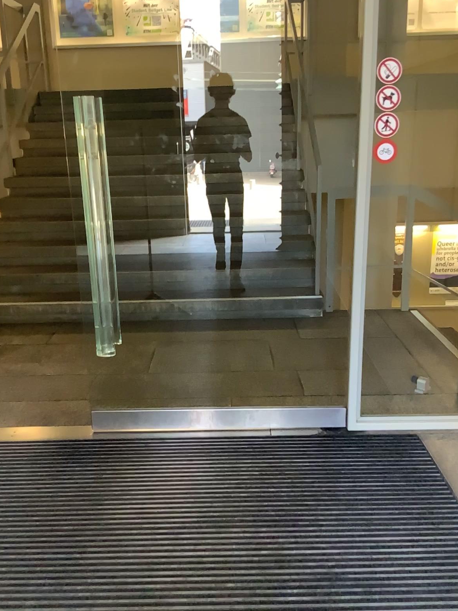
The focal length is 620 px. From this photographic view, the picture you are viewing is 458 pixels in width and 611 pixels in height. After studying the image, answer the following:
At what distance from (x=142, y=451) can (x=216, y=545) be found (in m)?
0.76

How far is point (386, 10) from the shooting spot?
2.54 meters

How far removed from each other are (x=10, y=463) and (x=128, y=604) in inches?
42.4

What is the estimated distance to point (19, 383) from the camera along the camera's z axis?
11.8ft

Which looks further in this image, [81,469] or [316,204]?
[316,204]

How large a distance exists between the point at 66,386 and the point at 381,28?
7.91ft

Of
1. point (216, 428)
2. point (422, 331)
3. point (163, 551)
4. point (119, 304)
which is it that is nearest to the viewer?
point (163, 551)

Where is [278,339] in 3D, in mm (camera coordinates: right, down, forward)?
(334, 233, 4253)

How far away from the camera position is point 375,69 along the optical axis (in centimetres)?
257

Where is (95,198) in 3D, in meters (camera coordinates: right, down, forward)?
(-0.60, -0.48, 2.79)

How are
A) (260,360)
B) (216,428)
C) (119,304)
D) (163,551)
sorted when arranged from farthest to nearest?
(119,304) → (260,360) → (216,428) → (163,551)

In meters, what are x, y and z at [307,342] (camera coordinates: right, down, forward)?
(0.53, 0.25, 4.19)

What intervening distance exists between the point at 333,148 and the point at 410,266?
3.53 ft

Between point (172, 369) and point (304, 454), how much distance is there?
46.3 inches

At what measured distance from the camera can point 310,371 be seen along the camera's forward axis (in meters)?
3.67

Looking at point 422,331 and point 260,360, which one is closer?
point 260,360

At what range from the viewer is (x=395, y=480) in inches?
101

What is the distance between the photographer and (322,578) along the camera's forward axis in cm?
202

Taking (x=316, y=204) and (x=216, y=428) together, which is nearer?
(x=216, y=428)

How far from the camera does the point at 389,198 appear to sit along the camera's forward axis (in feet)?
16.0

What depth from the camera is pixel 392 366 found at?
145 inches

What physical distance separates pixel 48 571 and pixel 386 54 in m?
2.35

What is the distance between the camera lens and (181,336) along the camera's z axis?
4.32 m
